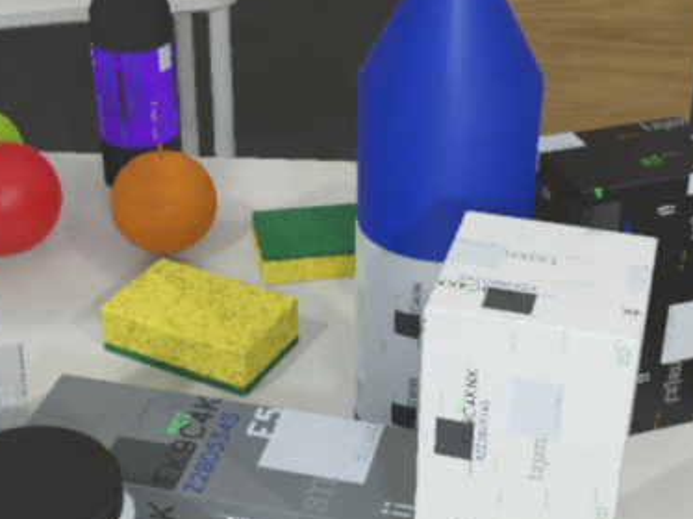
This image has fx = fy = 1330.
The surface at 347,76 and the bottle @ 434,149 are 213.4 centimetres apart.
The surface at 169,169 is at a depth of 90.6 centimetres.
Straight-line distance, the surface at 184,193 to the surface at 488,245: 41.2 centimetres.
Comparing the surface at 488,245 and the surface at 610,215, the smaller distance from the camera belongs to the surface at 488,245.
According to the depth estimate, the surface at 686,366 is 75.5 centimetres from the camera.
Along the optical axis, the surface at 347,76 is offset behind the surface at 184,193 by 181.1 centimetres.
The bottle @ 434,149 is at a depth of 60.4 centimetres.
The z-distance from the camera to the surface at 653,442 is 76.6 centimetres.
